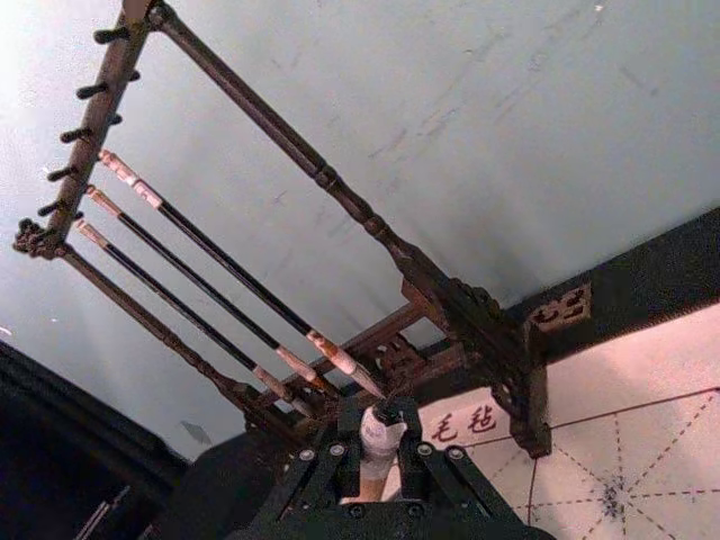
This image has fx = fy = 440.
Does the point at (228, 426) appear deeper in the image than the point at (618, 101)?
Answer: Yes.
Could you estimate how far the point at (162, 408) is from the camera?
Answer: 83.8 centimeters.
Is the point at (296, 438) in front of the point at (645, 518), as seen from the camera?
Answer: No.
whether the point at (435, 84) is farther from the viewer than the point at (48, 20)
Answer: No.
Compute the norm of the vector from the point at (48, 20) to the point at (618, 101).
Answer: 46.6 centimeters.
Next, the distance between the point at (296, 438) and the point at (162, 408).
Answer: 52.4 centimeters.
